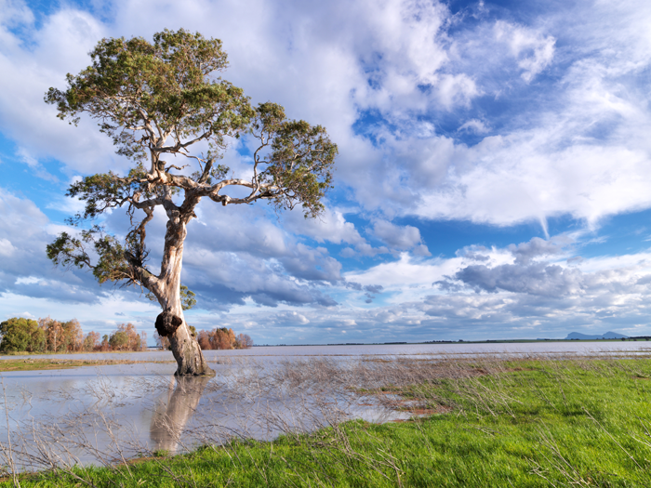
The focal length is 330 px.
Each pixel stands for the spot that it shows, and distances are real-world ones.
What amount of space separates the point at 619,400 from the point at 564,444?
592 cm

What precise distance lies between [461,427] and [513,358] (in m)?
24.4

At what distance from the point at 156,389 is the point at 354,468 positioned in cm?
1630

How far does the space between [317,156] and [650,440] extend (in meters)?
22.1

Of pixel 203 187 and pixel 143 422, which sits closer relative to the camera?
pixel 143 422

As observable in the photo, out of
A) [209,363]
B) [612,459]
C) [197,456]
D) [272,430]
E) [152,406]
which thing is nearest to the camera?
[612,459]

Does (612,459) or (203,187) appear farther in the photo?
(203,187)

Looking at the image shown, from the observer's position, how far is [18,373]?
2662 cm

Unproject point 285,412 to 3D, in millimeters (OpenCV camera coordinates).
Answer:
(-1488, 6153, 12119)

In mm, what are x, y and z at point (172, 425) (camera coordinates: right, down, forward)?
(-4651, 5507, 10017)

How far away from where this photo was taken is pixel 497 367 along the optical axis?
2212cm

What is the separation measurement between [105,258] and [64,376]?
1035 cm

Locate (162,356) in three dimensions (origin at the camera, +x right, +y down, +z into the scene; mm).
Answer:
(-31453, 21666, 63475)

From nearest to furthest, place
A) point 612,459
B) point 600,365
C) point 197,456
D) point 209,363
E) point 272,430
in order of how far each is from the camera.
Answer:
point 612,459, point 197,456, point 272,430, point 600,365, point 209,363

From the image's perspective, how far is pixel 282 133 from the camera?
77.8 ft

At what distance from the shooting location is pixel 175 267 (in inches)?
915

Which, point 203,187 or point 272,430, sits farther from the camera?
point 203,187

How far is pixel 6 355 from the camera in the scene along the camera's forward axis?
216 ft

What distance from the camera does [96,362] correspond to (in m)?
41.3

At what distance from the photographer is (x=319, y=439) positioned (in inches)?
296

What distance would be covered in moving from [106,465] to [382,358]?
134 ft

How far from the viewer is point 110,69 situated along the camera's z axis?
19952mm

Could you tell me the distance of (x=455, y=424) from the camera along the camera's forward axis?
911 centimetres
